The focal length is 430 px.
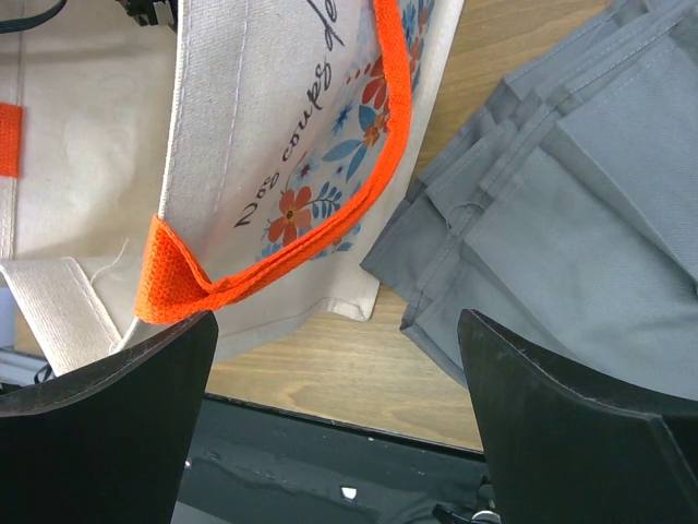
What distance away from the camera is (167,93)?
0.278 m

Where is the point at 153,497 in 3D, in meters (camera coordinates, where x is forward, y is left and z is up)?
(0.102, 0.048, -0.056)

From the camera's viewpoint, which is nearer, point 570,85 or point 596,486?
point 596,486

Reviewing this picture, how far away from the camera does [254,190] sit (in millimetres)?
187

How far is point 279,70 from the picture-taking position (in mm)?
164

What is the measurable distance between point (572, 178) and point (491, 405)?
0.191m

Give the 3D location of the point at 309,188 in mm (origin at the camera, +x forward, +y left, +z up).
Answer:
(259, 26, 46)

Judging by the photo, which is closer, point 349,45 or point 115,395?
point 115,395

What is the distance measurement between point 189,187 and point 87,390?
0.084 metres

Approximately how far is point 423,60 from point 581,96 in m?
0.139

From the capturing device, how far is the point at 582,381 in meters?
0.083

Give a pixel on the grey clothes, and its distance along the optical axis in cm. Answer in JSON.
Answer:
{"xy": [566, 207], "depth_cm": 26.0}

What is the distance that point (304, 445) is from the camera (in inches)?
16.15

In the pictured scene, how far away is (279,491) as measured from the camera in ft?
1.388

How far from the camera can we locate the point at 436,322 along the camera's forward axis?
296 mm

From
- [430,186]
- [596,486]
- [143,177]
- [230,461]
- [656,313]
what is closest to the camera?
[596,486]

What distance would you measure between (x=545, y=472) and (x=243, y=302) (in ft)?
0.650

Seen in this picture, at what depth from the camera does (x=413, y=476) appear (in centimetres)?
35.6
